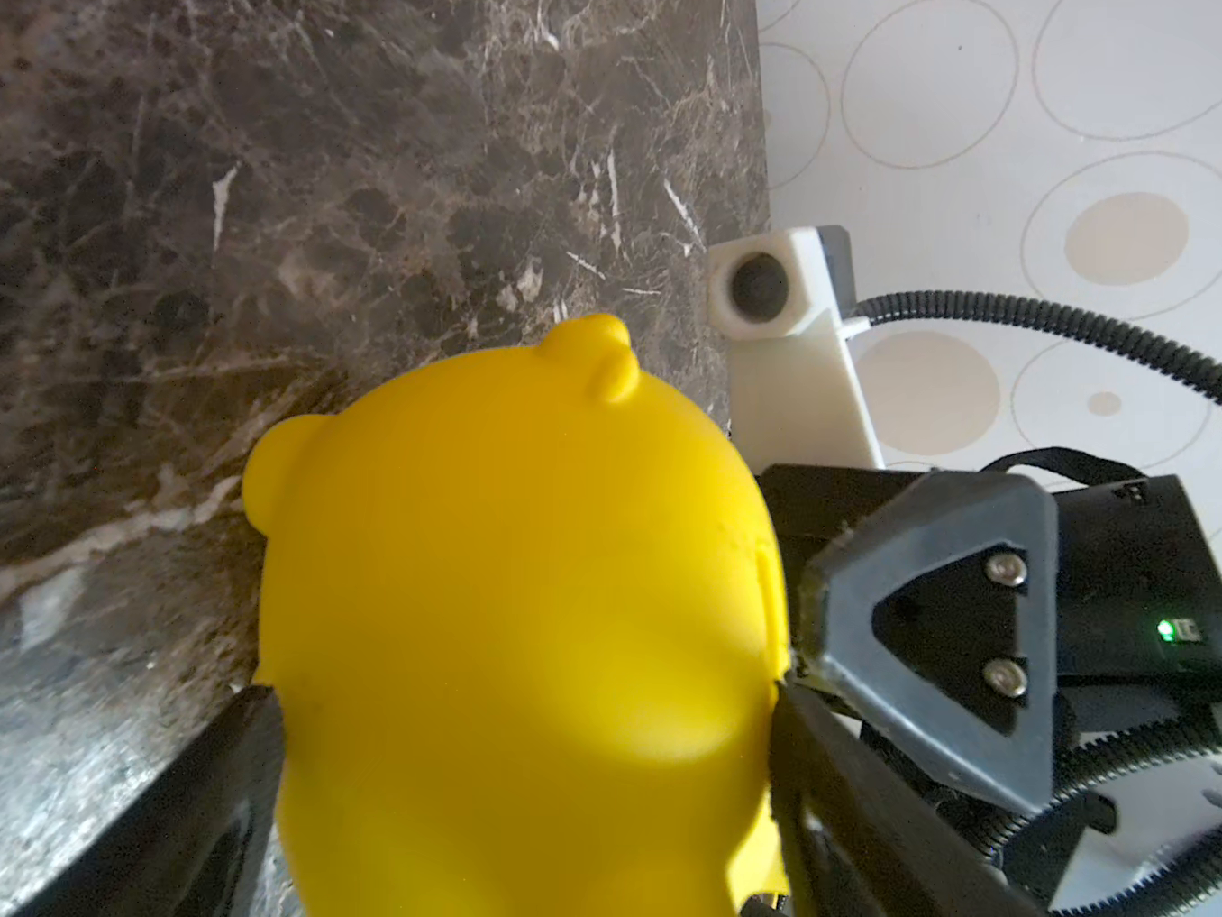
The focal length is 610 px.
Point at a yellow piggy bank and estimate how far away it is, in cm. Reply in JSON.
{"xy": [526, 610], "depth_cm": 8.6}
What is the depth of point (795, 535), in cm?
18.4
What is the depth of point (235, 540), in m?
0.133
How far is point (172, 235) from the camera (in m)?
0.120
